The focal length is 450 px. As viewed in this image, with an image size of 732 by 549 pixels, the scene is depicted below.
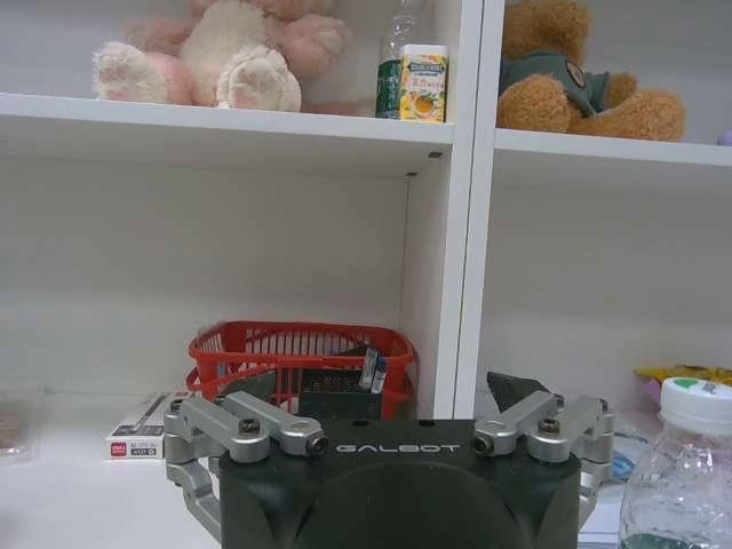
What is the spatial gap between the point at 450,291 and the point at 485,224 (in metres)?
0.068

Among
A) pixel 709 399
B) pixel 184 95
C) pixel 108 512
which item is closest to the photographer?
pixel 709 399

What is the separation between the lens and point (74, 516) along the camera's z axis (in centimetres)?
36.2

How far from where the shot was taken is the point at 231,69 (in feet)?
1.294

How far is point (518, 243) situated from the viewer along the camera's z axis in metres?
0.648

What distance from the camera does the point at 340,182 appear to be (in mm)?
623

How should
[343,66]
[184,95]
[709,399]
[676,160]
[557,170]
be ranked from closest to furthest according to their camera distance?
[709,399], [676,160], [184,95], [557,170], [343,66]

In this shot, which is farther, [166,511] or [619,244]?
[619,244]

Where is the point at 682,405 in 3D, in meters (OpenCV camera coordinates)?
(0.152, 0.060, 0.211)

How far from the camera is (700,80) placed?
643mm

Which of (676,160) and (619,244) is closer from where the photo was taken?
(676,160)

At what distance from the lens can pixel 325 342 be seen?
24.78 inches

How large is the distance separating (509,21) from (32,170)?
2.130ft

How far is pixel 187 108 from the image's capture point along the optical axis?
375 mm

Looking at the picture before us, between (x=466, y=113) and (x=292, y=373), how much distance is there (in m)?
0.300

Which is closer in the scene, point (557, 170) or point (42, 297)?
point (557, 170)

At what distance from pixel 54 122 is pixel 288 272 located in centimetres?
32.2

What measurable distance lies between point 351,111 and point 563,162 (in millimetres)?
261

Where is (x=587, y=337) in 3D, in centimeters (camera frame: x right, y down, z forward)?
(33.9, 8.9, 66.9)

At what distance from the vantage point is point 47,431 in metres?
0.507

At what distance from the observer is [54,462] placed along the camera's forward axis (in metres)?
0.442

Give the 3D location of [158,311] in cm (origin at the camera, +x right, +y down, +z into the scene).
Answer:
(-28.4, 4.6, 62.4)

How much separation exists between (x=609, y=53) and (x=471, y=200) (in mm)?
426
